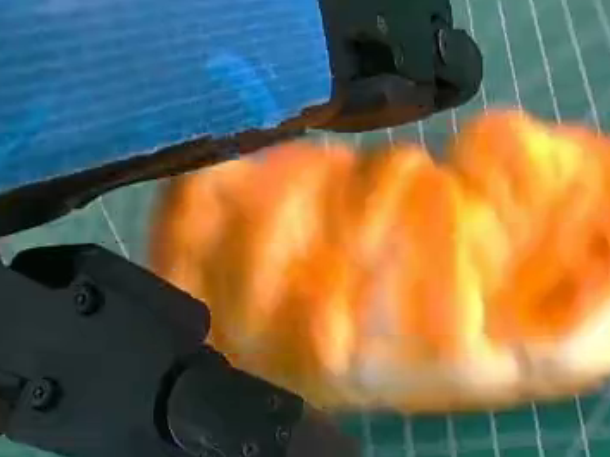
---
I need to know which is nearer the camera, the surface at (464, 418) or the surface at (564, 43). The surface at (464, 418)
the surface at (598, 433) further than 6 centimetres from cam Yes
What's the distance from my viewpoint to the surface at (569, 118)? 18.9 centimetres
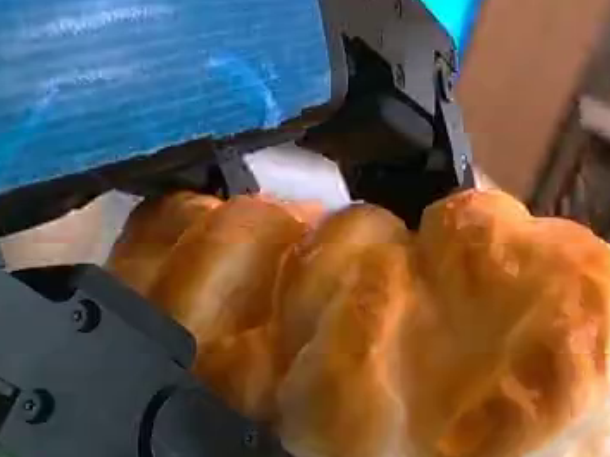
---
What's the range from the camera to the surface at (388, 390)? 11.0 centimetres
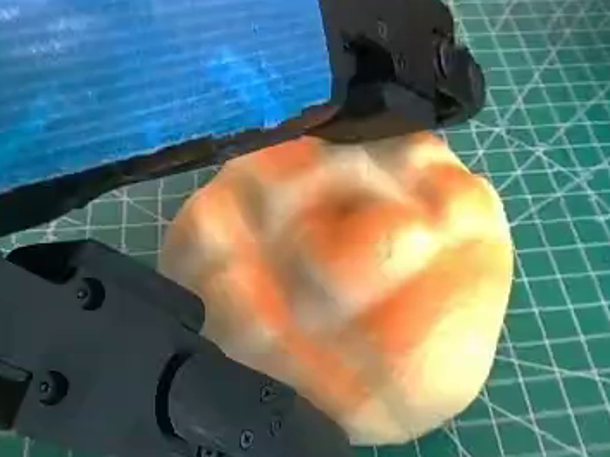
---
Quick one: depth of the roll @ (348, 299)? 12.2 centimetres
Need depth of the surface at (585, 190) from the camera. 19.9 centimetres
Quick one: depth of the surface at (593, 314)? 17.1 centimetres
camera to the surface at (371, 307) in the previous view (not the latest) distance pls 11.3 centimetres
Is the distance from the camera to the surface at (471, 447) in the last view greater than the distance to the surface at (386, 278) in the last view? Yes
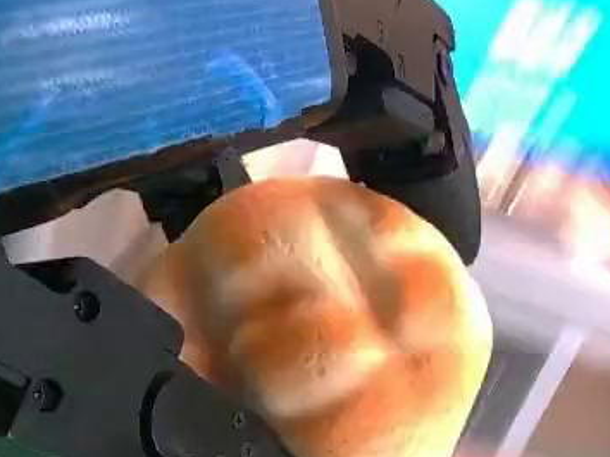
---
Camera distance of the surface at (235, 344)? 11.0 centimetres
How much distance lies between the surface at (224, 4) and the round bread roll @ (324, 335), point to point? 5.6 centimetres
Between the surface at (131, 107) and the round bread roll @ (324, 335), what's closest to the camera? The surface at (131, 107)
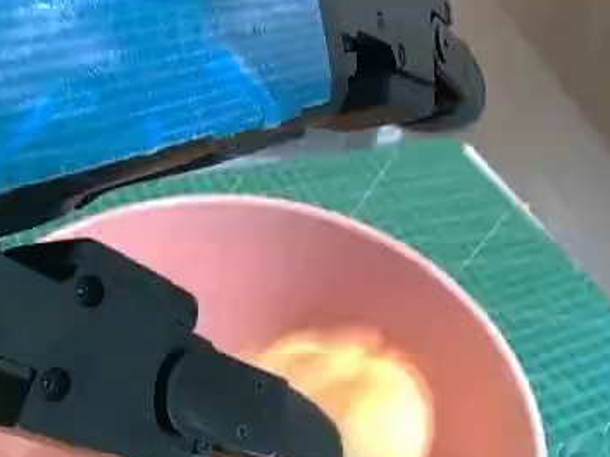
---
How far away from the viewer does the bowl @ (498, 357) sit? 23.8 centimetres
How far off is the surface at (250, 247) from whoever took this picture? 28.1 centimetres
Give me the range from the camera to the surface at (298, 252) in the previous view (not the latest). 11.5 centimetres
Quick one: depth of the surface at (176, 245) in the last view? 27.0 centimetres
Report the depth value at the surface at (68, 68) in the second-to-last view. 6.0 centimetres
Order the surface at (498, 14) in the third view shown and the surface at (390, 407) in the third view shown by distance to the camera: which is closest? The surface at (390, 407) in the third view shown
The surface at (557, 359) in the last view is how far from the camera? 37.0 centimetres
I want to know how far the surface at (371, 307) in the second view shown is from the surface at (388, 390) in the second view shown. 1.4 centimetres
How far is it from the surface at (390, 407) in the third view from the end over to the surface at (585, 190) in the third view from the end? 11.2 centimetres
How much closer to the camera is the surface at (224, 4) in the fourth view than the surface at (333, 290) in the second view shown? 4.7 centimetres
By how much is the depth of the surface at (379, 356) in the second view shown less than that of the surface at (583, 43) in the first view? 9.2 centimetres
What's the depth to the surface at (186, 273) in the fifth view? 27.4 centimetres
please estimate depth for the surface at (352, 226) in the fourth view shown 12.2 centimetres
